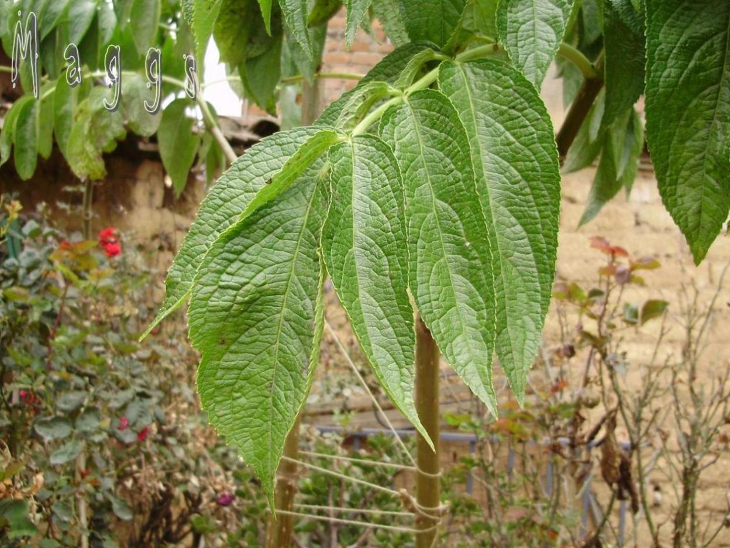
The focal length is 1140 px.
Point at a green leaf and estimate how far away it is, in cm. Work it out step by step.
Position in the image: (506, 197)
Endpoints: (491, 59), (523, 398)
Size in the image = √((523 − 491)² + (398 − 59)²) = 341 px
True size ≈ 16.5 cm
Distance from the camera = focal length × true size ÷ size in the image = 1140 × 16.5 ÷ 341 = 55.2 cm
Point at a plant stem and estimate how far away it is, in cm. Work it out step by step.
Position in the image: (420, 86)
Endpoints: (352, 133), (498, 44)
Size in the image = √((498 − 352)² + (133 − 44)²) = 171 px
True size ≈ 8.7 cm
Distance from the camera = focal length × true size ÷ size in the image = 1140 × 8.7 ÷ 171 = 58.0 cm
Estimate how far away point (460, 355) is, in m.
0.51
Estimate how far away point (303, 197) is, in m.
0.53
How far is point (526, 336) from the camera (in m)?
0.55
